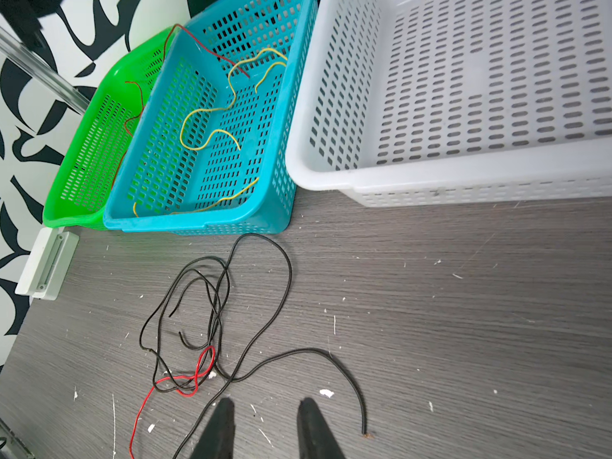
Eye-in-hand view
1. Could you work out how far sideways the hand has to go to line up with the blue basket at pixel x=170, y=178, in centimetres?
left 15.6 cm
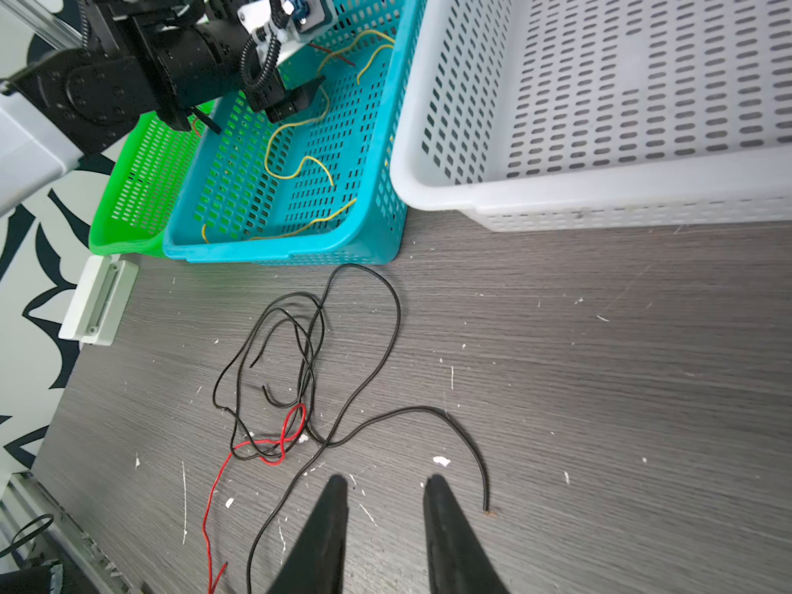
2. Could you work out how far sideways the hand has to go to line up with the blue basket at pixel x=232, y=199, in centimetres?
left 18.8 cm
